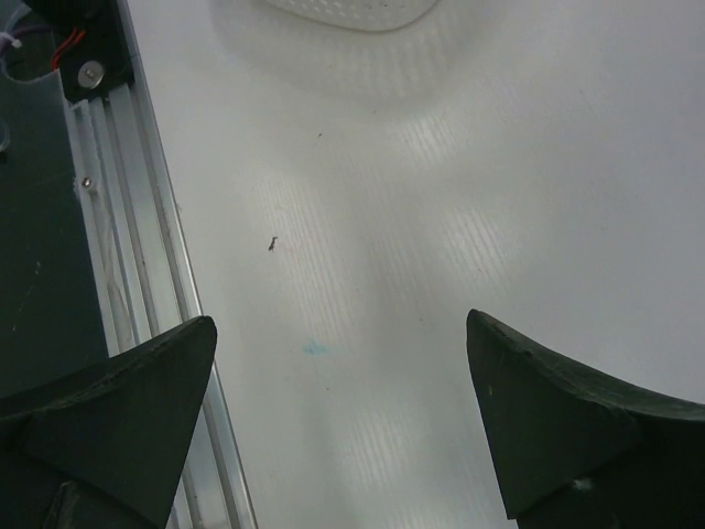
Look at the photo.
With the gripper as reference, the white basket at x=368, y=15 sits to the right.
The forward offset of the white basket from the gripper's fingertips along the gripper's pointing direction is 267 millimeters.
